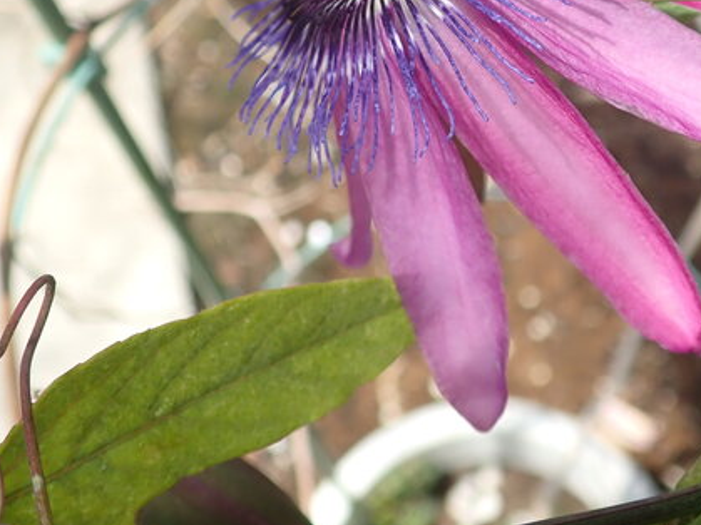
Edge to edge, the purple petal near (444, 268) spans 1.1 cm.
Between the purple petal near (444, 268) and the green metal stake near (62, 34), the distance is 11.2 cm.
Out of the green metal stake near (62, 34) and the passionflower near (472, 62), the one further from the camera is the green metal stake.
